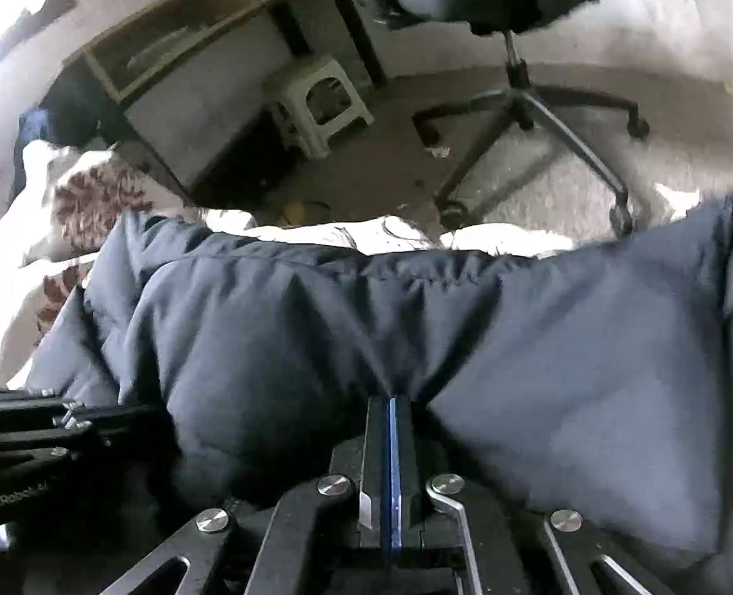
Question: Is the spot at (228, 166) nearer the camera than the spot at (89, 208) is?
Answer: Nope

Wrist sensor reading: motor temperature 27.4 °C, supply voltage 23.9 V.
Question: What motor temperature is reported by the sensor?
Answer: 27.4 °C

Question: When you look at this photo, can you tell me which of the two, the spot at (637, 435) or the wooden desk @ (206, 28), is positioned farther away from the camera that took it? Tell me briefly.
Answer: The wooden desk @ (206, 28) is more distant.

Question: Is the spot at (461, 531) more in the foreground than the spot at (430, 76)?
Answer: Yep

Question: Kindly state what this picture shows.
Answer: The picture shows a robotic gripper above dark padded fabric in a room with furniture in the background.

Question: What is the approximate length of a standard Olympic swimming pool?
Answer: A standard Olympic swimming pool is 50 metres long.

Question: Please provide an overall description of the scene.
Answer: A black robotic gripper with closed jaws is positioned over a dark, padded piece of fabric that resembles a jacket. Patterned white fabric is visible around it. In the background, a pale stool, a desk-like piece of furniture and the wheeled base of a chair stand on a grey floor.

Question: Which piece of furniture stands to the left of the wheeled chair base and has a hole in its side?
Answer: A pale stool

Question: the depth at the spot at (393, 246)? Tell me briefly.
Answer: About 8.9 inches from the camera.

